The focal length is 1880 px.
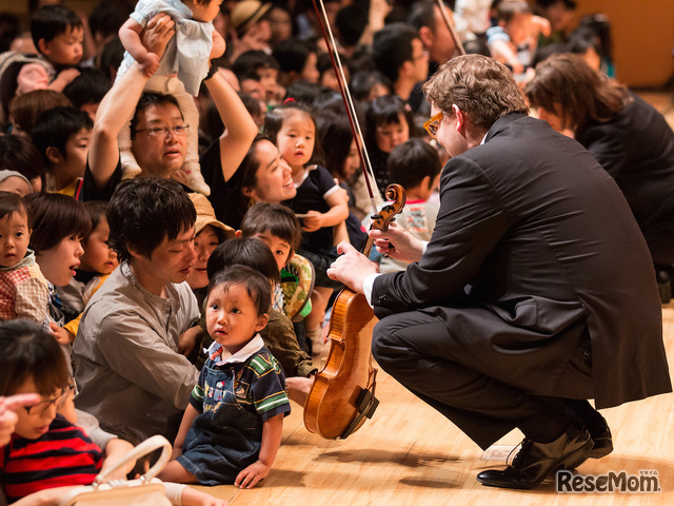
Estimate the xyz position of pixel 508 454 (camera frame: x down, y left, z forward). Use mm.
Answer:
(638, -541, 5961)

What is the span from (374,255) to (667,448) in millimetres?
3356

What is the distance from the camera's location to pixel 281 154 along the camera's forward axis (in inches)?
332

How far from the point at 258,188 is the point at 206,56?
111 cm

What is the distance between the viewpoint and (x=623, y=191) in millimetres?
9734

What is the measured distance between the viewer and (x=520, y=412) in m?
5.50

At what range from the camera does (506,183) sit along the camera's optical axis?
17.5ft

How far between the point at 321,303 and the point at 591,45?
9.56 metres

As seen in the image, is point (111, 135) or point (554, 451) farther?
point (111, 135)

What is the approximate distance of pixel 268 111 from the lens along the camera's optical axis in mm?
9406

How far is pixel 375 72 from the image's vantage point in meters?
13.1

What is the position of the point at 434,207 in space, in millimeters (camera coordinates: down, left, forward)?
(-205, -436, 8430)

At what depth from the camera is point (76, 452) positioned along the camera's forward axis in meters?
4.36

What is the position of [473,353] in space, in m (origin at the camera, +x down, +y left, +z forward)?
(0.29, -0.39, 5.35)

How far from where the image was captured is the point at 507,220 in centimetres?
536

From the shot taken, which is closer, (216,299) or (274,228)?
(216,299)

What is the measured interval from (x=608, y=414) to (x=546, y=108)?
2.86 m

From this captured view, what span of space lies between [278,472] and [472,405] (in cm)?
66

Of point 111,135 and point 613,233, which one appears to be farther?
point 111,135

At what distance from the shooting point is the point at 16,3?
1920 cm

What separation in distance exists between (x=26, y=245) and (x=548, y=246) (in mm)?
1625
